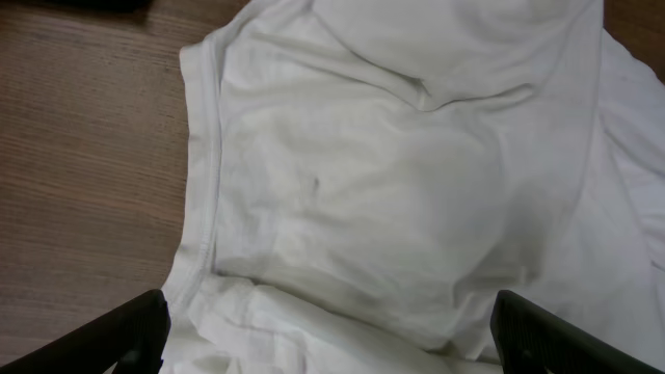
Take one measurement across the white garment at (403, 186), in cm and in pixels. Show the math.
True size: about 32.3 cm
Opposite edges: (187, 186), (623, 186)
Size in pixels = 623 - 187 = 436 px
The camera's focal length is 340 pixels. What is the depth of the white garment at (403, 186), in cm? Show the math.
Distance = focal length * true size / size in pixels = 340 * 32.3 / 436 = 25.2 cm
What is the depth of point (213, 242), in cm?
23.1
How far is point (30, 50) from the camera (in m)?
0.203
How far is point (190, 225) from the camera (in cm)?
22.8
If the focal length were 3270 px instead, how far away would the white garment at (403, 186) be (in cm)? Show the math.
Distance = focal length * true size / size in pixels = 3270 * 32.3 / 436 = 242.2 cm
